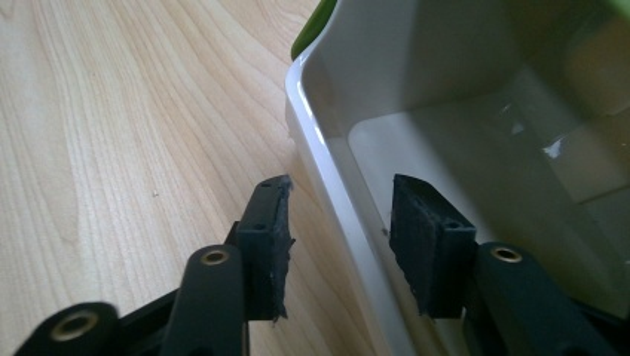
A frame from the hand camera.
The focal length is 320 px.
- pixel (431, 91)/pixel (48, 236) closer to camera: pixel (48, 236)
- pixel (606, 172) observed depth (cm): 16.4
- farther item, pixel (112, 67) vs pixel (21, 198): pixel (112, 67)
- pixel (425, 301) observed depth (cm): 7.7
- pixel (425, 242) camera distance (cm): 7.6
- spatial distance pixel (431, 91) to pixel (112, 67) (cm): 18.2
